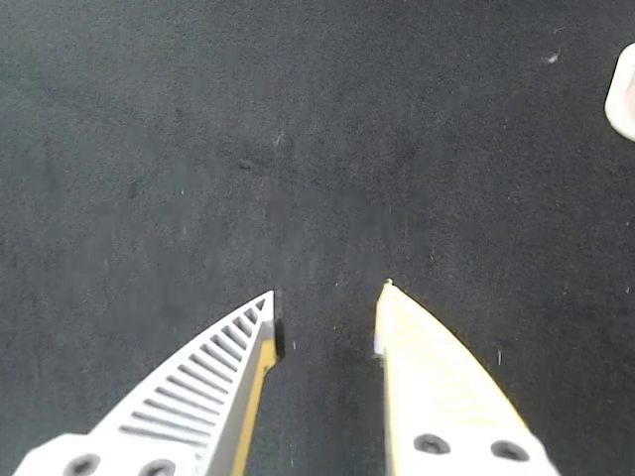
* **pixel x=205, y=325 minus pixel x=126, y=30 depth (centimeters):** -7.9
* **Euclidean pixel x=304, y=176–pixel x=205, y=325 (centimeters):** 8.2
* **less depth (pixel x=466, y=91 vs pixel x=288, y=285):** pixel x=288, y=285
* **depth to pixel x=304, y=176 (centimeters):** 21.0
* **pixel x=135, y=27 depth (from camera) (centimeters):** 25.6
